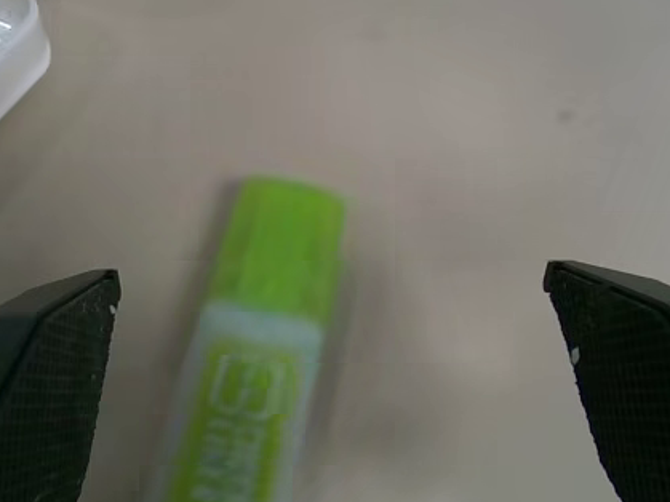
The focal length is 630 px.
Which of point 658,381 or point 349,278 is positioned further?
point 349,278

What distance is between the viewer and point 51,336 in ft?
0.240

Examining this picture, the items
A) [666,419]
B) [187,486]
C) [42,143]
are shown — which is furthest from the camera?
[42,143]

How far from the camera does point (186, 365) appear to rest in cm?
13.8

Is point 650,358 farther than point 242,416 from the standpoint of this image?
No

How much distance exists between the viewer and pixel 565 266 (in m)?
0.105

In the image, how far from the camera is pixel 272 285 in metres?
0.151

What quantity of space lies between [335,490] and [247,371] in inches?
1.21

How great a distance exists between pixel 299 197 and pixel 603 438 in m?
0.098

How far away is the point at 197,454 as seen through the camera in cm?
12.7

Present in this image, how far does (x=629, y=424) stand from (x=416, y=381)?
0.067 metres

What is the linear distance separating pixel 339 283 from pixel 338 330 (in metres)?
0.013

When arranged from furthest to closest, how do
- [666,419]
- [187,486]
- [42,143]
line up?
[42,143] > [187,486] > [666,419]

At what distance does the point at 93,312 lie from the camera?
90 millimetres

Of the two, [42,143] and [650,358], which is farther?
[42,143]

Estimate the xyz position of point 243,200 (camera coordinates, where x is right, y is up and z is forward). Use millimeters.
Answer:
(-24, 13, 165)

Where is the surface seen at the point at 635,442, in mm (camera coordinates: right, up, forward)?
(38, -24, 83)

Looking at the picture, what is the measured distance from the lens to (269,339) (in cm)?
14.3

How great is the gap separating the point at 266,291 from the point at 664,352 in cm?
9.1

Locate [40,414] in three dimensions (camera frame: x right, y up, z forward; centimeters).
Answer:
(-3.3, -1.8, 6.9)

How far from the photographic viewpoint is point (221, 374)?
0.137 m

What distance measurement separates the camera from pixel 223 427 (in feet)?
0.429
